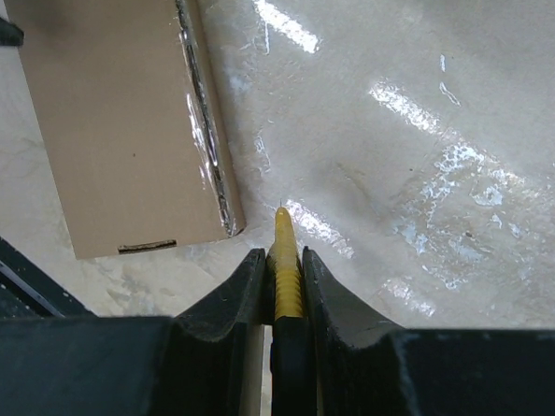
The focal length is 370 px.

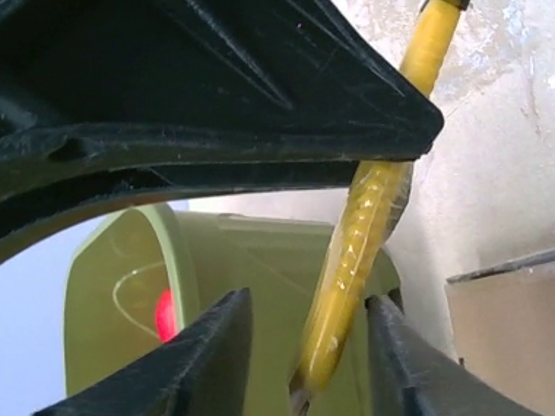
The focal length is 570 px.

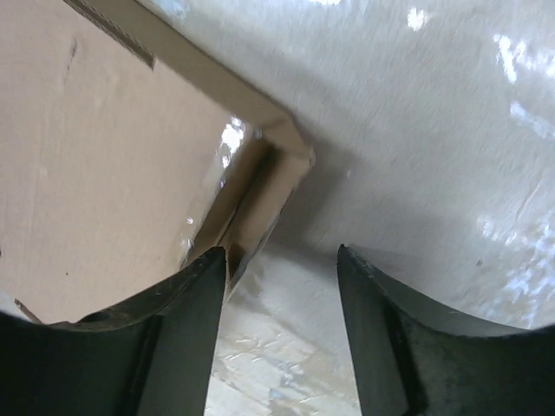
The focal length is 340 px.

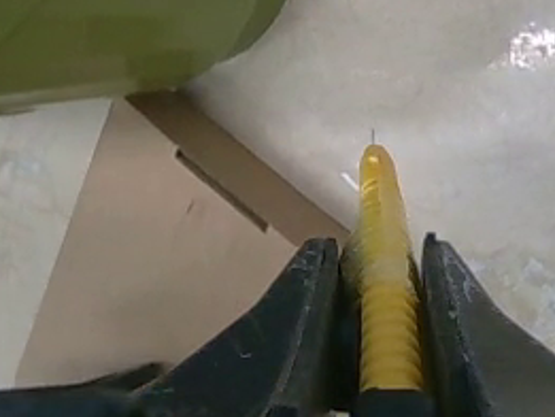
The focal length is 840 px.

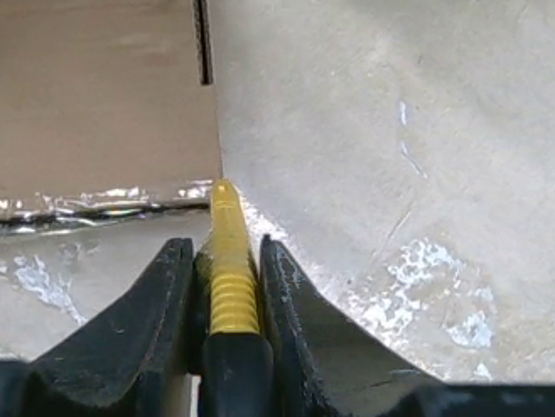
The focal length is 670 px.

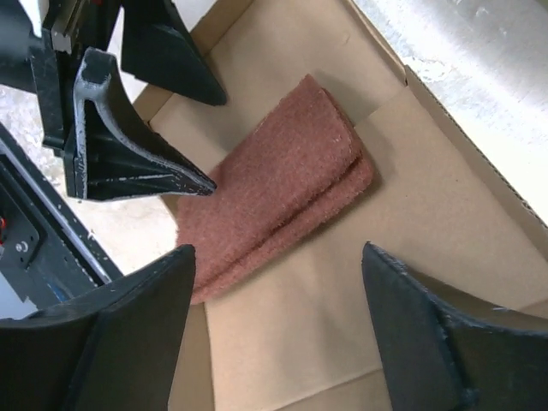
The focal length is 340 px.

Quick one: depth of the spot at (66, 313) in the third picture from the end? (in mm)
roughly 380 millimetres
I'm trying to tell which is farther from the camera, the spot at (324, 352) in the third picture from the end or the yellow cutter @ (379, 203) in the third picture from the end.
the yellow cutter @ (379, 203) in the third picture from the end
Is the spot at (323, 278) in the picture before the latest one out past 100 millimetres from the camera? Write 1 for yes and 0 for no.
1
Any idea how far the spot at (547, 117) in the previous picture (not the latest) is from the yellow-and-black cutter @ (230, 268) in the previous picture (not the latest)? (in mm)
roughly 192 millimetres
